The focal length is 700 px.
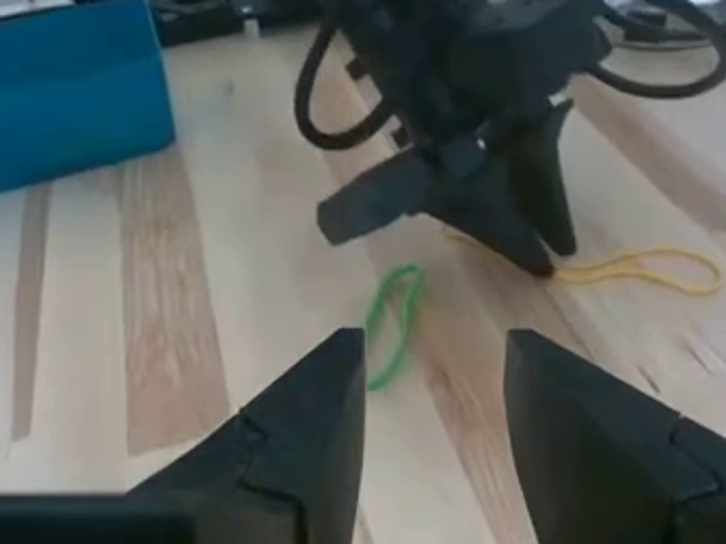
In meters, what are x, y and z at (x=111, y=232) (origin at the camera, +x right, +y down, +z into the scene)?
(-0.152, -0.024, 0.423)

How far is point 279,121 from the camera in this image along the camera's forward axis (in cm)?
49.5

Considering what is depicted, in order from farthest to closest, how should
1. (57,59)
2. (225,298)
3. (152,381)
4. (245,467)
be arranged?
(57,59) → (225,298) → (152,381) → (245,467)

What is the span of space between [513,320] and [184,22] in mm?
418

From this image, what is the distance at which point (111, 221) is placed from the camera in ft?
1.410

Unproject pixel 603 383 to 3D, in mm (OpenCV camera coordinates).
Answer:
(29, 13, 85)

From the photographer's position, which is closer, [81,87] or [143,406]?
[143,406]

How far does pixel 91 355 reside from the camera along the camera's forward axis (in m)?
0.353

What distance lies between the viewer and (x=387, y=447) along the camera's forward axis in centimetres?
30.1

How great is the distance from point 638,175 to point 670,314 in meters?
0.110

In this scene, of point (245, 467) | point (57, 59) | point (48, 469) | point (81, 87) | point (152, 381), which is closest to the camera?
point (245, 467)

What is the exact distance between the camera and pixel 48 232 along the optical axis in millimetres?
428

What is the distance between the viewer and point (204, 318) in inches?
14.34

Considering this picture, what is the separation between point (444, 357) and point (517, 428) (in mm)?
236

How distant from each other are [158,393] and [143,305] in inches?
2.41

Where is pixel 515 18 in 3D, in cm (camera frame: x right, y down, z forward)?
(6.5, -10.9, 29.3)

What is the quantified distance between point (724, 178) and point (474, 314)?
184 millimetres

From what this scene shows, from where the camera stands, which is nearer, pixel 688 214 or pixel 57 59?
pixel 688 214

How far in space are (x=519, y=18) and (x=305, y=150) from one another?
0.207 m

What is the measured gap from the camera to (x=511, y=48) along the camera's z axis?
289 mm

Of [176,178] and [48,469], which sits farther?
[176,178]

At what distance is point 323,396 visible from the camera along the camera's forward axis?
0.265 ft

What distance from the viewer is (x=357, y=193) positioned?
30.1 cm
